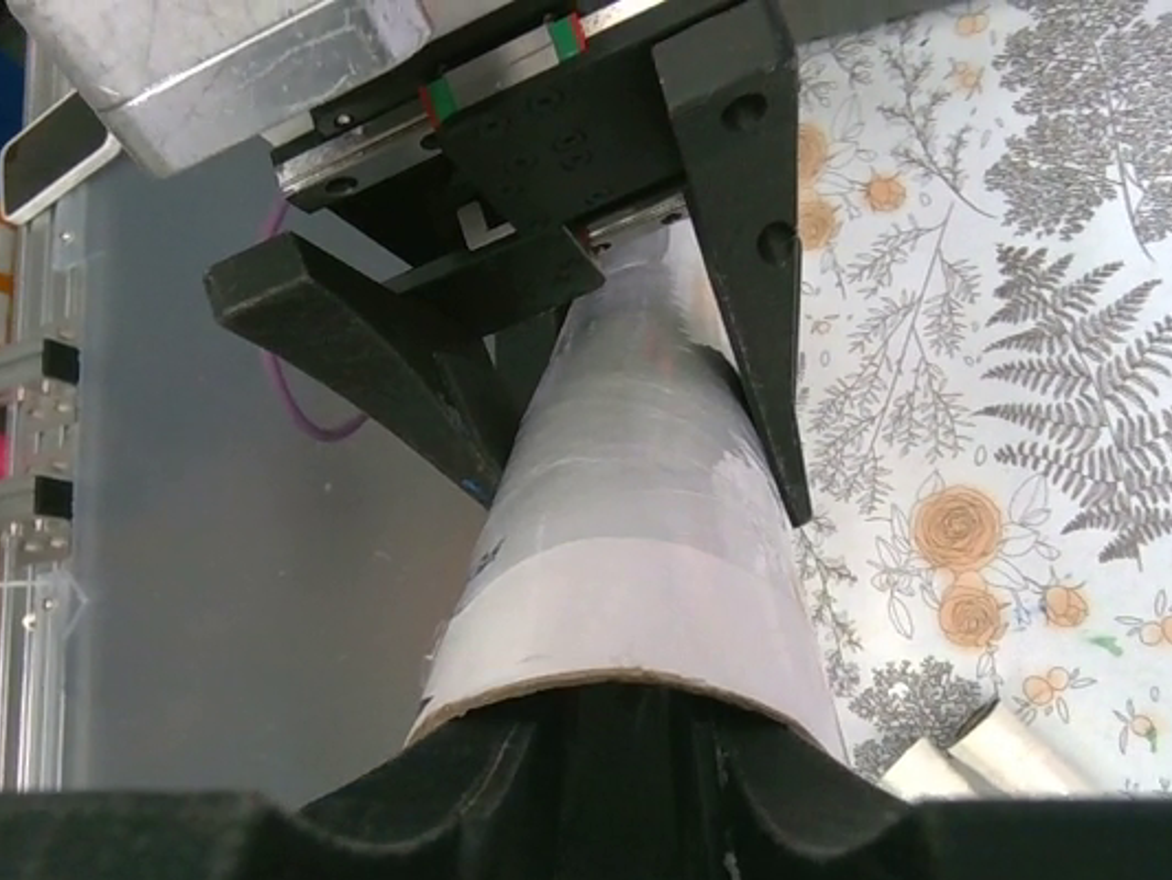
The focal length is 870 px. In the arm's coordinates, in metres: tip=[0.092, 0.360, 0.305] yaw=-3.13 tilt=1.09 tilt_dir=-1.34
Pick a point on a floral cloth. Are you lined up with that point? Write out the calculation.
Floral cloth: at (1067, 196)
Where the gripper would land if lowered straight down: (617, 648)
Error right in the picture: about 0.109 m
Error up in the picture: about 0.222 m
Picture right, in the arm's axes = (cos(yaw), sin(yaw)) = (cos(-3.13), sin(-3.13)) = (-1.000, -0.012)
Picture up, in the arm's axes = (-sin(yaw), cos(yaw)) = (0.012, -1.000)
Move = error right * picture right + error up * picture up = 0.109 * (-1.000, -0.012) + 0.222 * (0.012, -1.000) = (-0.106, -0.223) m
Goal = tip + move = (0.092, 0.360) + (-0.106, -0.223) = (-0.014, 0.137) m
Distance to move = sqrt((-0.106)^2 + (-0.223)^2) = 0.247 m
Lined up (within 0.02 m)? 0.247 >= 0.02, so no
